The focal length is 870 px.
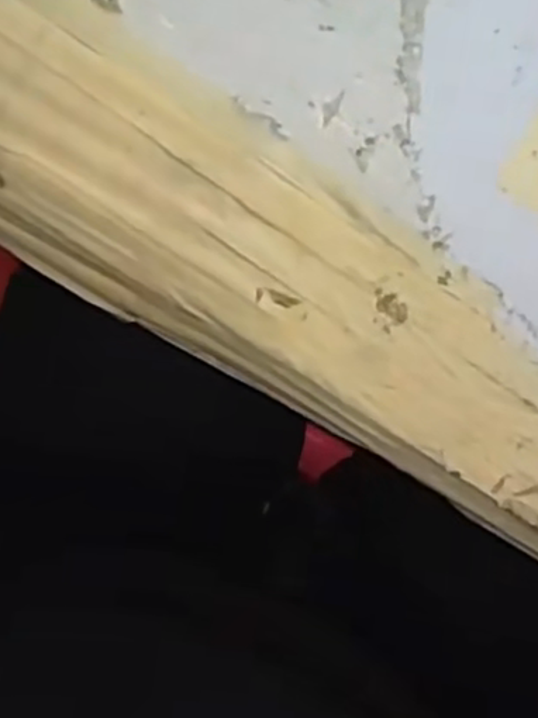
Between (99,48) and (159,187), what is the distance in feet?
0.152

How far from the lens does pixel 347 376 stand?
284 mm

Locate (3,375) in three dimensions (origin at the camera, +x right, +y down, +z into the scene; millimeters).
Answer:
(-152, 7, 522)

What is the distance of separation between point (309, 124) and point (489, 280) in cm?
7.9

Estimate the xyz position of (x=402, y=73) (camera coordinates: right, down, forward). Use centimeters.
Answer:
(4.3, -9.3, 27.2)

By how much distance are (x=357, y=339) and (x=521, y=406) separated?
0.200 feet

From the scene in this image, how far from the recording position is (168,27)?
26.7cm

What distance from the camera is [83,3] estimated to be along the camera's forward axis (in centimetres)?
26.4

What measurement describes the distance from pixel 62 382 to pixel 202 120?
27.5cm

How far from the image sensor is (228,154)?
26.9 centimetres

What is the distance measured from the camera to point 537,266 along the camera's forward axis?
0.281 metres

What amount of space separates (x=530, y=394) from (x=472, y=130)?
3.58 inches

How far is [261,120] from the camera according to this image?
271mm

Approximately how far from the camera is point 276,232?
0.275m

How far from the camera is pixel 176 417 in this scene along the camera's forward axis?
0.491 metres

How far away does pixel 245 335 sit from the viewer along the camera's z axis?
0.916 ft

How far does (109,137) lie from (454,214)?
0.368 feet

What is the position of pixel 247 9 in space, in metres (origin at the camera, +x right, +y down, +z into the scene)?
(-0.007, -0.112, 0.268)
